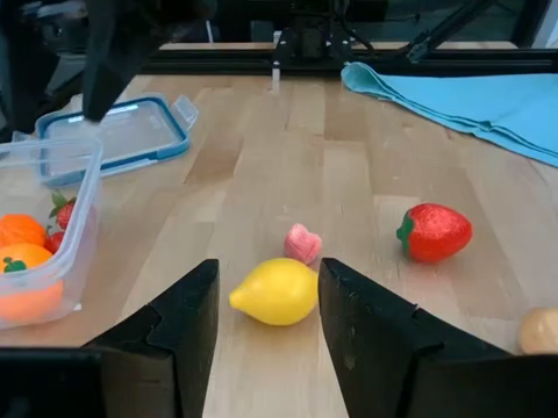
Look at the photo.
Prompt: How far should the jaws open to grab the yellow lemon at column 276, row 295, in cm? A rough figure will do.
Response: About 5 centimetres, judging by the image.

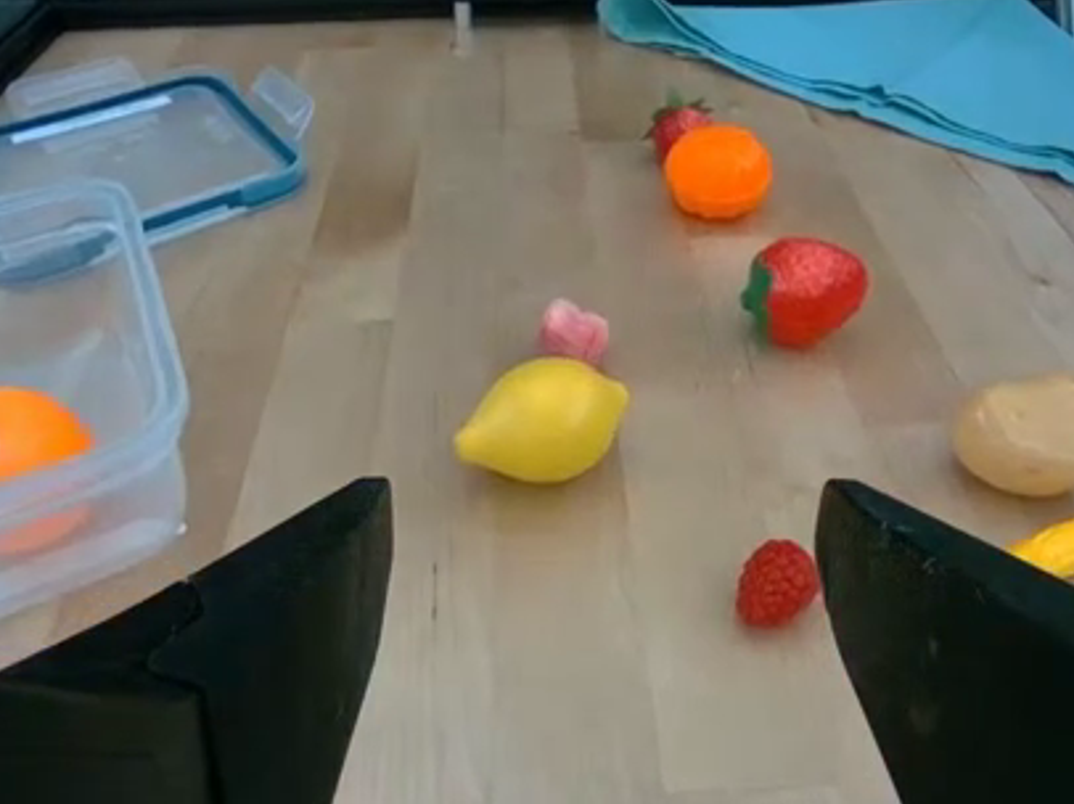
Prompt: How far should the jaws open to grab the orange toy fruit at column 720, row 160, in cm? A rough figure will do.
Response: About 5 centimetres, judging by the image.

